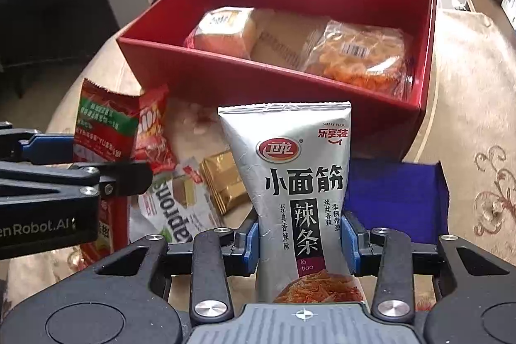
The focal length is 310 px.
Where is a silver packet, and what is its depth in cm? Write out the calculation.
Position in the image: (293, 164)
Endpoints: (283, 104), (318, 271)
Size in pixels = sqrt((318 - 283)^2 + (271 - 104)^2) = 171 px
Physical size ≈ 7.6 cm
Distance from the camera = focal length * physical size / size in pixels = 310 * 7.6 / 171 = 13.8 cm
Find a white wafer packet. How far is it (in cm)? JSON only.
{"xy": [176, 206], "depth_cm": 21.1}
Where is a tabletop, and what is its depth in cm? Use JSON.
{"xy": [492, 123], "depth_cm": 26.3}
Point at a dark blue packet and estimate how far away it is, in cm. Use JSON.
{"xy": [392, 197], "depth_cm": 21.9}
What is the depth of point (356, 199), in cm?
22.0
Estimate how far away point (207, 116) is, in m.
0.275
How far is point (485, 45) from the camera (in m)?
0.328
